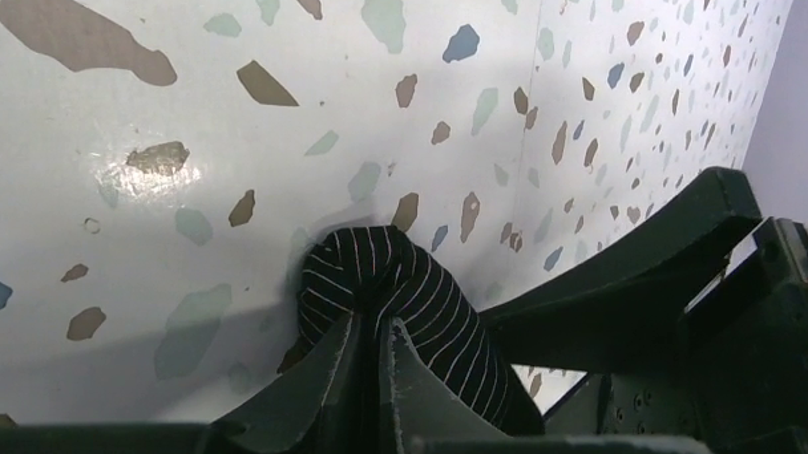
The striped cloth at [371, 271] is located 0.6 inches from the end effector's fingertips.
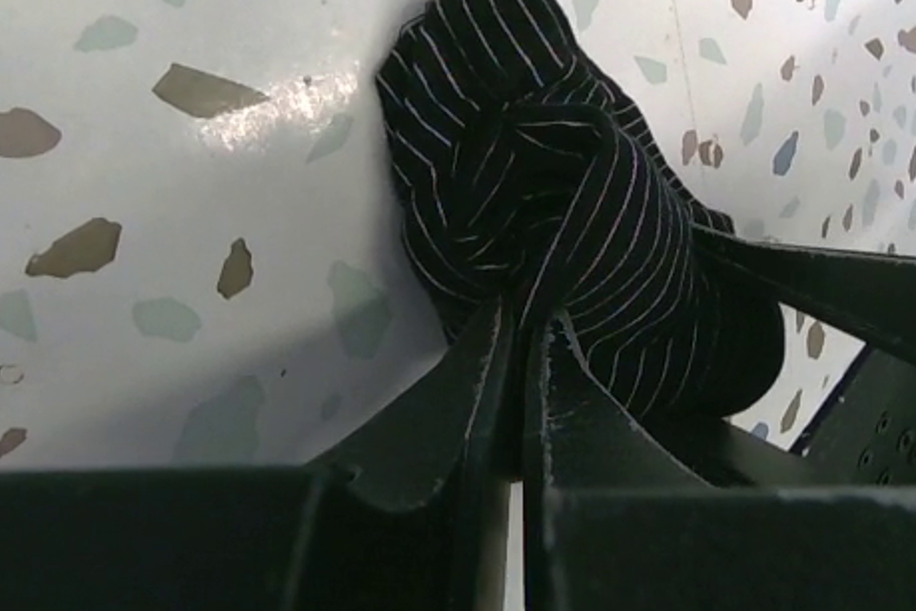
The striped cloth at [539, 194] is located 1.0 inches from the end effector's fingertips.
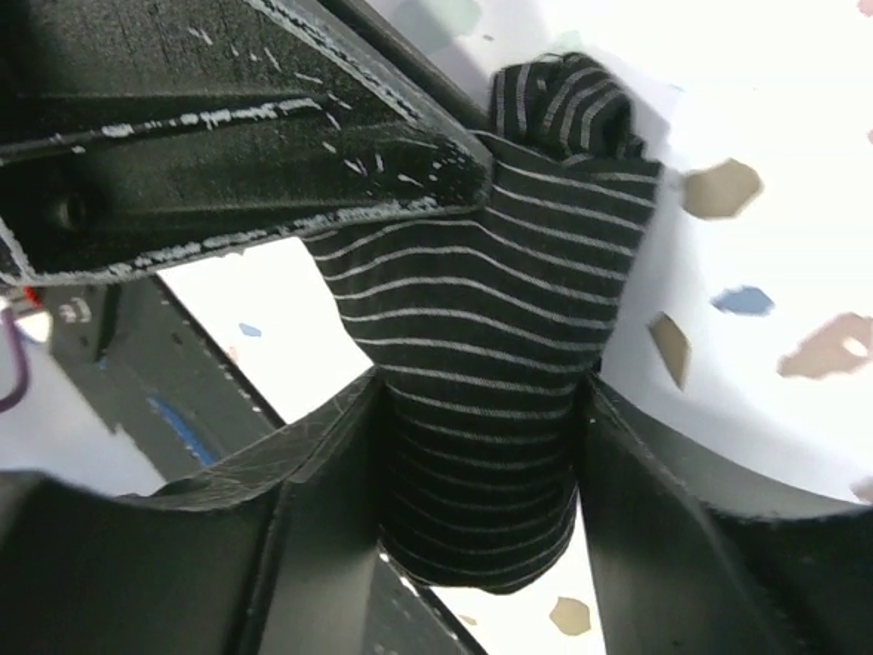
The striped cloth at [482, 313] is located 1.6 inches from the end effector's fingertips.
